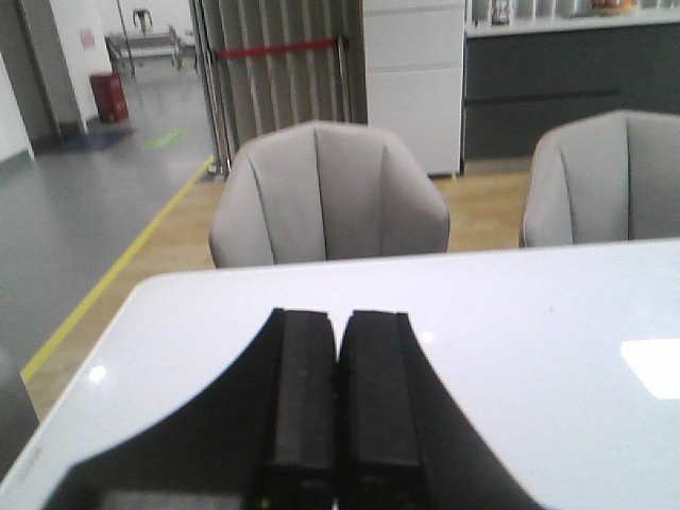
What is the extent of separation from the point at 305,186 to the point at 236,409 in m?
1.052

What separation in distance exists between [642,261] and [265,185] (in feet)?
2.277

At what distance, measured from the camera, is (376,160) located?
3.608 feet

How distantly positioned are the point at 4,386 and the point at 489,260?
0.722 meters

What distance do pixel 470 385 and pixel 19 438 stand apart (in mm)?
601

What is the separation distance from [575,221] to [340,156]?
1.599ft

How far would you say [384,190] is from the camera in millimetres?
1095

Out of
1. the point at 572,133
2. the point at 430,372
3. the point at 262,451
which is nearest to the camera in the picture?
the point at 262,451

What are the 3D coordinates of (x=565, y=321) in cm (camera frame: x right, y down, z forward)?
(29.4, 11.8, 68.7)

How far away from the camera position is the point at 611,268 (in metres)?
0.797

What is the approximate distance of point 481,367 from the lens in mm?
620

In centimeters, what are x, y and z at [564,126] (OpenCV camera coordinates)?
(44.5, -20.8, 104.4)

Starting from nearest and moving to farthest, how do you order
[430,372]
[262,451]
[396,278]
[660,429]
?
1. [262,451]
2. [430,372]
3. [660,429]
4. [396,278]

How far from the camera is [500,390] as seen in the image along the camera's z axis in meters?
0.583

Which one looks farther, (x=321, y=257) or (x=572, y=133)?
(x=321, y=257)

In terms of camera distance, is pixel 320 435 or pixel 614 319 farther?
pixel 614 319

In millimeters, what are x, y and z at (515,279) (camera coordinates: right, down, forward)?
(263, 73, 786)

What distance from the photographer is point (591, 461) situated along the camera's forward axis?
1.615 feet

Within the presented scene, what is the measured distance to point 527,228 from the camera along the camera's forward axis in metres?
0.948

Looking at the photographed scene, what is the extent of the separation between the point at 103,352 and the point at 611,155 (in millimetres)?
953

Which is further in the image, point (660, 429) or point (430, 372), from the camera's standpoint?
point (660, 429)

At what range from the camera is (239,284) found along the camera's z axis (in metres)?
0.840

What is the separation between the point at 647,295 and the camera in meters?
0.724
